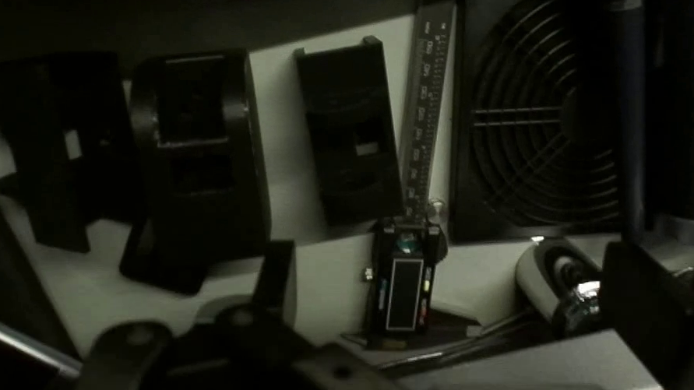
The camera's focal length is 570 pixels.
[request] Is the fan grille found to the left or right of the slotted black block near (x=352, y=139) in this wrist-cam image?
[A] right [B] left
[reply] [A] right
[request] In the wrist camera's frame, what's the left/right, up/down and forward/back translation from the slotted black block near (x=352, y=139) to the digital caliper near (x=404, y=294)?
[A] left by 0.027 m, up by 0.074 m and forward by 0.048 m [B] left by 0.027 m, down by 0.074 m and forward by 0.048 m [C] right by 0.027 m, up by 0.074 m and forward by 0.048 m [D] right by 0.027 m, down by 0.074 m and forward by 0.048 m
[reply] [D] right by 0.027 m, down by 0.074 m and forward by 0.048 m
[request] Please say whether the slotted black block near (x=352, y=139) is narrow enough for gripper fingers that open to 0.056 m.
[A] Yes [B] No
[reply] [A] Yes
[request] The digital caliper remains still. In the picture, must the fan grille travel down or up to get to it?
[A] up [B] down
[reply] [B] down
